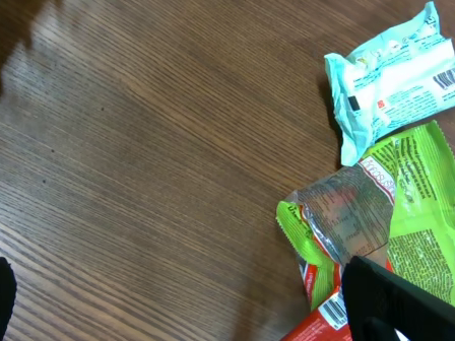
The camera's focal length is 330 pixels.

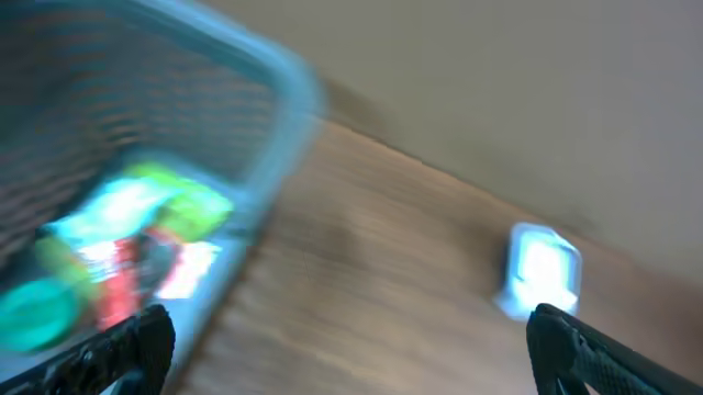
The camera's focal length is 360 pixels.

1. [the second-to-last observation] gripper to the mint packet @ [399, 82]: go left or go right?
right
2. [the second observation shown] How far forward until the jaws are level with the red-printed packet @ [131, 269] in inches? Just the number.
10.8
